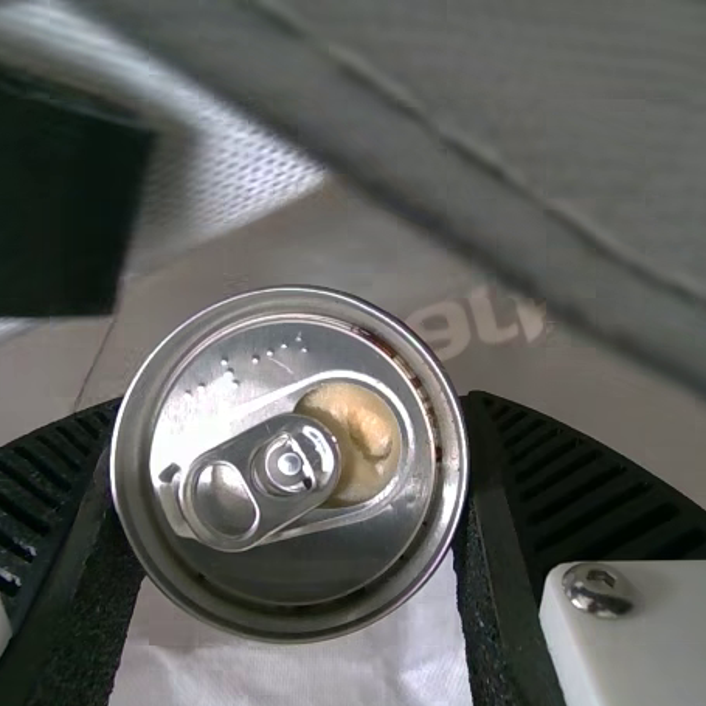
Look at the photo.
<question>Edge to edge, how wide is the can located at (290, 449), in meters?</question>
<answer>Somewhere near 0.053 meters.</answer>
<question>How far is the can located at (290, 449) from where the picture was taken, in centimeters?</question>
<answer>The camera is 9.0 centimeters from the can located at (290, 449).</answer>
